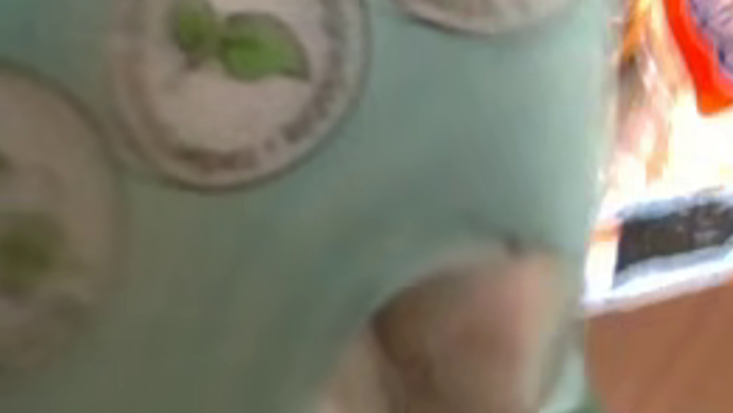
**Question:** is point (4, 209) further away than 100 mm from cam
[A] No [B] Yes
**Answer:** [A] No

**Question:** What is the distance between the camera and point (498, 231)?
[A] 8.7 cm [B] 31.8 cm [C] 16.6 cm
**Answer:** [A] 8.7 cm

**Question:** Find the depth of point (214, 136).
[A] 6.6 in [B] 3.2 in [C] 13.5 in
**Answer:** [B] 3.2 in

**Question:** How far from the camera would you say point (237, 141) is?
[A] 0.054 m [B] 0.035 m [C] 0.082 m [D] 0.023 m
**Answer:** [C] 0.082 m

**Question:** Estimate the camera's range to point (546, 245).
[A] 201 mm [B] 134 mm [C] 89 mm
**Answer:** [C] 89 mm

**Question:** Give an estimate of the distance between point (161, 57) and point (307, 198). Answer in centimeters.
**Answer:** 1.8 cm.

